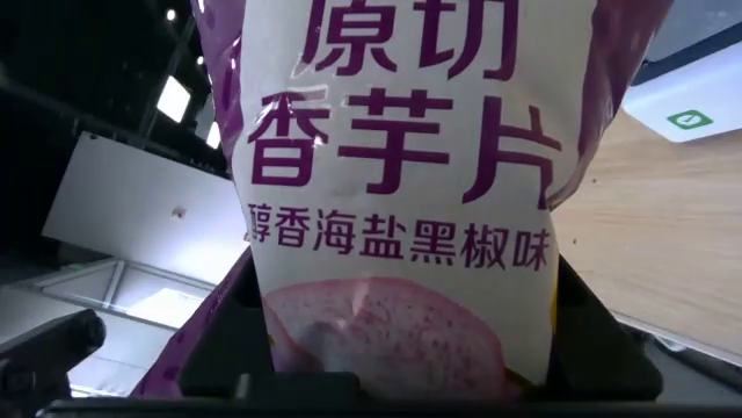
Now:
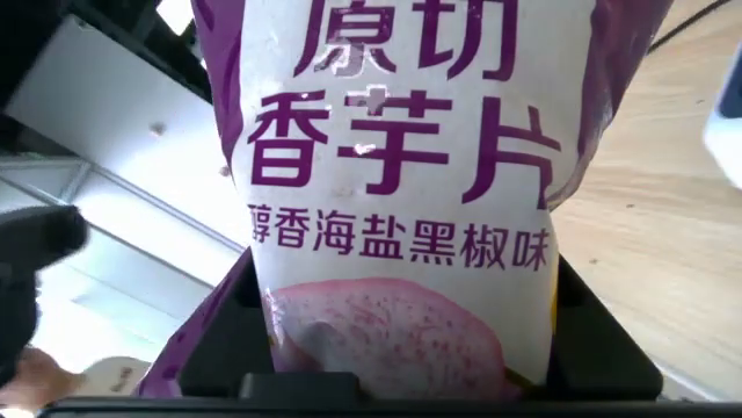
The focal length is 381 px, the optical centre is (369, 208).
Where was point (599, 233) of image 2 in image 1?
[574, 213]
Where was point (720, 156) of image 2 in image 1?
[644, 119]
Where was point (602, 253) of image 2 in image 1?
[580, 232]
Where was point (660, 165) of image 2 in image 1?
[610, 136]
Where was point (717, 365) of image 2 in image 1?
[691, 313]
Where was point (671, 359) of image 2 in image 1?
[655, 318]
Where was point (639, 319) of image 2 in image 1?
[621, 287]
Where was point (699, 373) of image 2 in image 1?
[679, 325]
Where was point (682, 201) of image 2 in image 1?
[634, 166]
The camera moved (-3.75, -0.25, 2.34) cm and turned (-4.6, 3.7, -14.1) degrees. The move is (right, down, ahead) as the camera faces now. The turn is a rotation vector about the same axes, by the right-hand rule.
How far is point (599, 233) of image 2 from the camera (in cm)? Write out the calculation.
In image 1: (574, 213)
Lens distortion: small
Without the rotation = (574, 213) rotated by (4.6, -3.7, 14.1) degrees = (540, 228)
Disparity in x = 540 - 599 = -59 px
Pixels from centre = 540 - 369 = 171 px
Depth = (focal length · move right - pixels from centre · move ahead) / disparity = (381 · (-3.75) - 171 · 2.34) / (-59) = (-1428.75 - 400.14) / (-59) = -1828.89 / (-59) = 31.0 cm
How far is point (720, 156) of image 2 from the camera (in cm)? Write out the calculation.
In image 1: (644, 119)
Lens distortion: small
Without the rotation = (644, 119) rotated by (4.6, -3.7, 14.1) degrees = (628, 157)
Disparity in x = 628 - 720 = -92 px
Pixels from centre = 628 - 369 = 259 px
Depth = (focal length · move right - pixels from centre · move ahead) / disparity = (381 · (-3.75) - 259 · 2.34) / (-92) = (-1428.75 - 606.06) / (-92) = -2034.81 / (-92) = 22.1 cm
